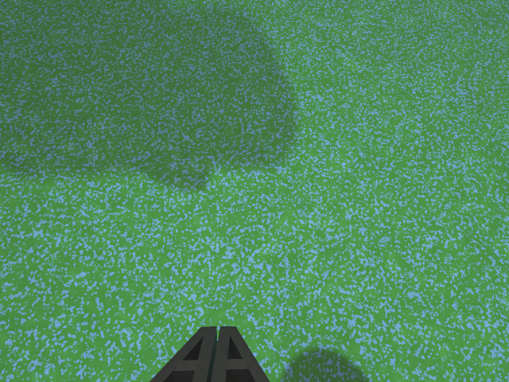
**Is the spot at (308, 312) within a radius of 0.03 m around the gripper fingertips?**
No.

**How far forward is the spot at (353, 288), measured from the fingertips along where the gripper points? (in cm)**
6.4

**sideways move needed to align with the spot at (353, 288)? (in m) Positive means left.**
-0.068

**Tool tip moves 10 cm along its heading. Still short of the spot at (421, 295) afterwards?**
No.

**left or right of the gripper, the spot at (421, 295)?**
right

